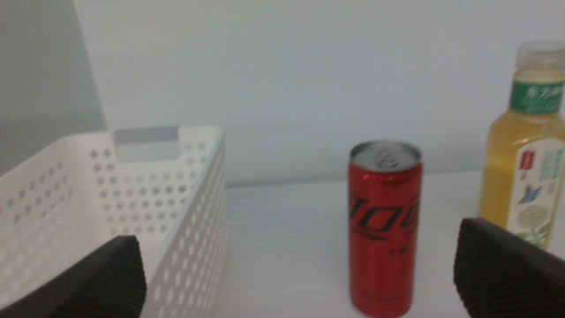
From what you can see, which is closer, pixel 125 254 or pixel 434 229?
pixel 125 254

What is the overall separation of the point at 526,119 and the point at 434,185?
214 mm

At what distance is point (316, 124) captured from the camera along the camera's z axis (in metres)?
0.588

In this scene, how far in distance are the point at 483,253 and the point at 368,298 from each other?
0.830 feet

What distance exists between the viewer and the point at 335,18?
52.1cm

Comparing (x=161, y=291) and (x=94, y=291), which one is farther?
(x=161, y=291)

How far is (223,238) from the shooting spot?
0.414m

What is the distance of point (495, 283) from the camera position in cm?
9.9

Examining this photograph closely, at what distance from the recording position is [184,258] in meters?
0.267

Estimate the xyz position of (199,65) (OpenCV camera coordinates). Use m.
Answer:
(-0.118, -0.130, 0.547)

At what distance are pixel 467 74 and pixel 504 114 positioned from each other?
0.649ft

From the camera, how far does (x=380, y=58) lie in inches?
21.53

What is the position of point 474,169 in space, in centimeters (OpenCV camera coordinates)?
(29.0, 1.3, 61.9)

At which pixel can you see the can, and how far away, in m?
(382, 227), 0.302 m

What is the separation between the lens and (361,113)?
0.582 m

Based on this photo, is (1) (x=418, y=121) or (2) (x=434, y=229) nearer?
(2) (x=434, y=229)

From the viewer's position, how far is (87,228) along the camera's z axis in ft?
1.454

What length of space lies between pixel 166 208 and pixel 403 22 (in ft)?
1.244
